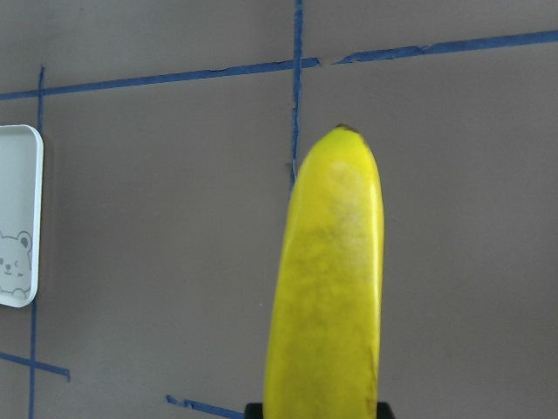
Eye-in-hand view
Question: Compare the depth of the surface at (194,206) and the surface at (74,145). Which is farther?
Answer: The surface at (74,145).

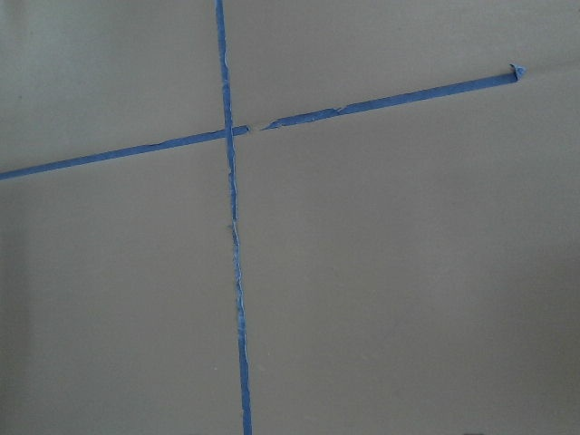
Question: Compare the depth of the surface at (59,27) and the surface at (428,217). Which is farther?
Answer: The surface at (59,27).

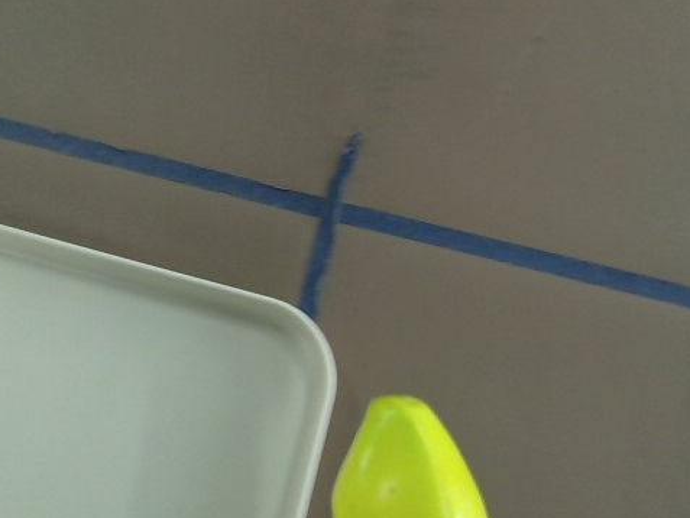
Question: Compare the depth of the surface at (638,511) and the surface at (645,34). Which is farther?
Answer: The surface at (645,34).

